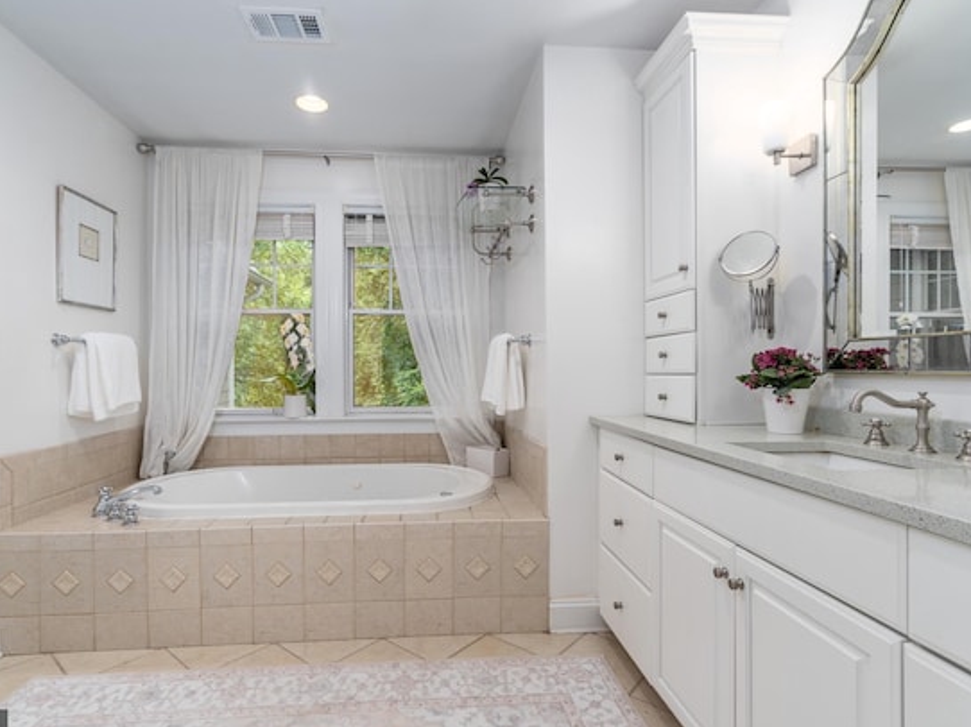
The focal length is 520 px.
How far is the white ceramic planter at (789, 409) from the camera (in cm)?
159.9
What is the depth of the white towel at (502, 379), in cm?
250.6
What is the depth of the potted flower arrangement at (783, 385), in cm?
158.7
